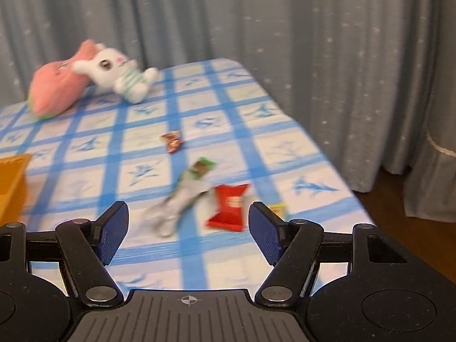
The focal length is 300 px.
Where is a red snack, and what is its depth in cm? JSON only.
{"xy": [228, 219], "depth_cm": 35.5}
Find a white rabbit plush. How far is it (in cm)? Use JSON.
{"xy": [110, 69], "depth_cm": 65.9}
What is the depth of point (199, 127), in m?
0.577
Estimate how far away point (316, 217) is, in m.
0.343
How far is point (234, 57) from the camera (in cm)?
97.7
